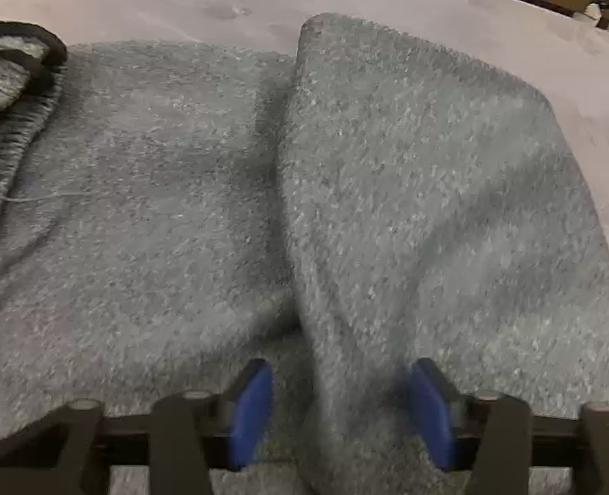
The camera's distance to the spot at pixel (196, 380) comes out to 17.6 centimetres.
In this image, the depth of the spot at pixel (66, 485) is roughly 6.7 centimetres.
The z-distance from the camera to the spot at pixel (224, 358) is 18.2 centimetres.
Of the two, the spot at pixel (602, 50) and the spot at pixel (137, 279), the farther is the spot at pixel (602, 50).
